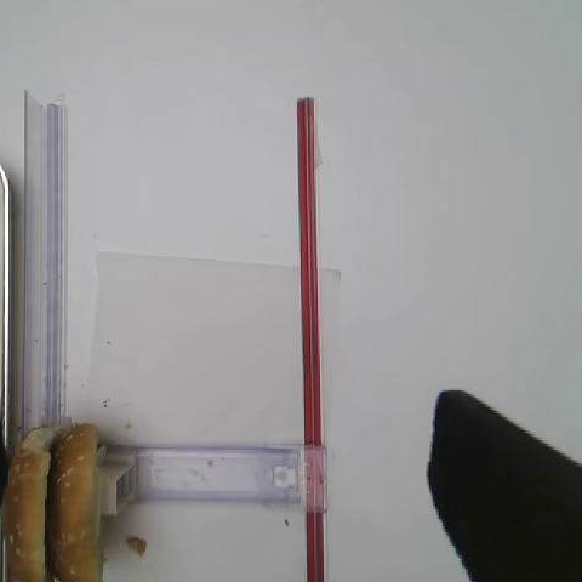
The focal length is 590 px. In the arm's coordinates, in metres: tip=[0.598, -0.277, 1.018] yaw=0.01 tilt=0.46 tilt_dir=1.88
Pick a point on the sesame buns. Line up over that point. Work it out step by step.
Sesame buns: at (56, 502)
Where the gripper would land: (274, 351)
Error right in the image ~ -0.106 m
Error up in the image ~ -0.070 m
Image right, in the arm's axes = (cos(yaw), sin(yaw)) = (cos(0.01), sin(0.01)) = (1.000, 0.010)
Image up, in the arm's axes = (-sin(yaw), cos(yaw)) = (-0.010, 1.000)
Move = error right * image right + error up * image up = -0.106 * (1.000, 0.010) + (-0.070) * (-0.010, 1.000) = (-0.105, -0.071) m
Target = tip + move = (0.598, -0.277) + (-0.105, -0.071) = (0.493, -0.348) m
Length of the move = sqrt((-0.105)**2 + (-0.071)**2) = 0.127 m
Already lined up (within 0.02 m)? 0.127 >= 0.02, so no
